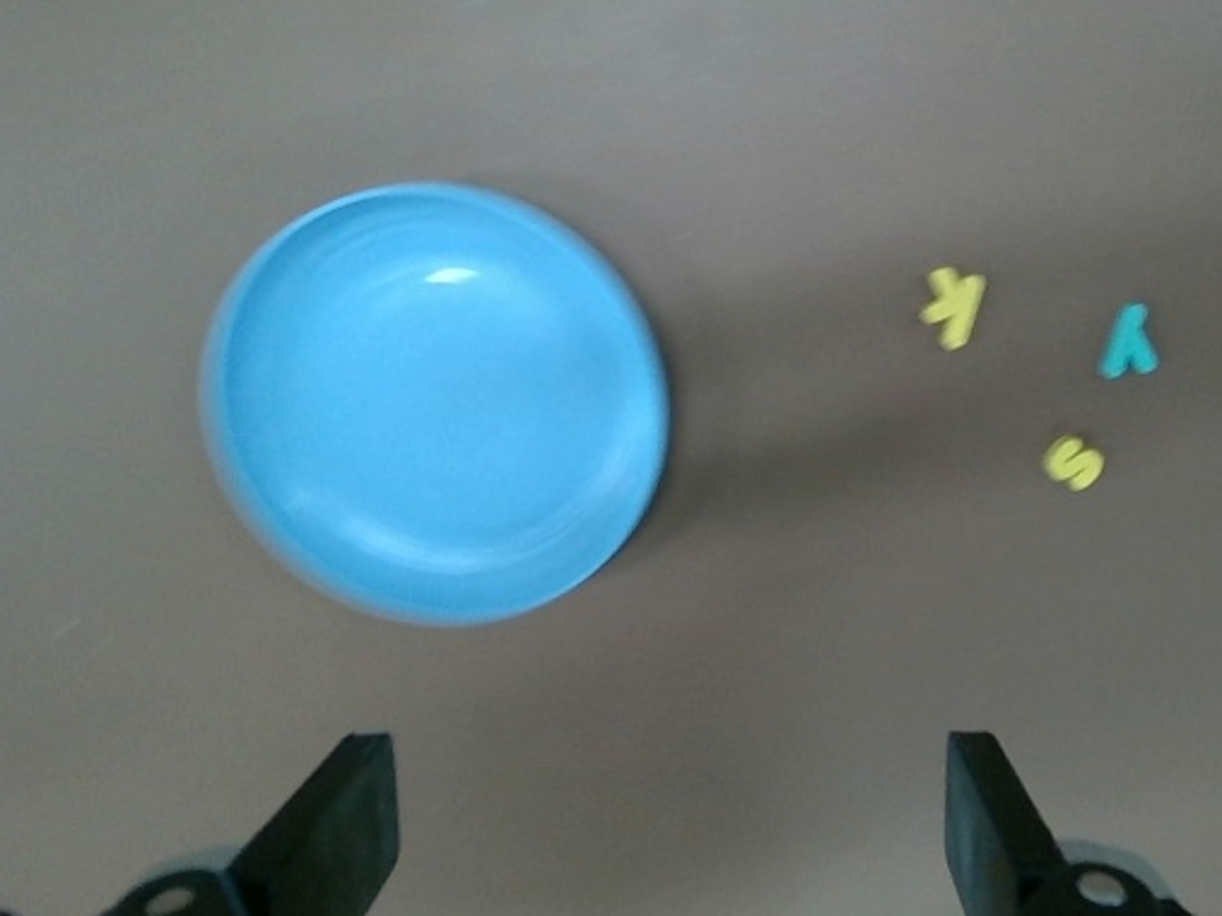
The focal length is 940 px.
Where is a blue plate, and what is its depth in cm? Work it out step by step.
Location: (432, 384)
Edge pixels: (272, 238), (599, 565)
Size in pixels = √((599 - 272)² + (565 - 238)²) = 462 px
True size ≈ 19.8 cm
Distance = focal length · true size / size in pixels = 940 · 19.8 / 462 = 40.3 cm
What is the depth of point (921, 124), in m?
0.41
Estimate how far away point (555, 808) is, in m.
0.48
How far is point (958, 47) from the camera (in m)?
0.40
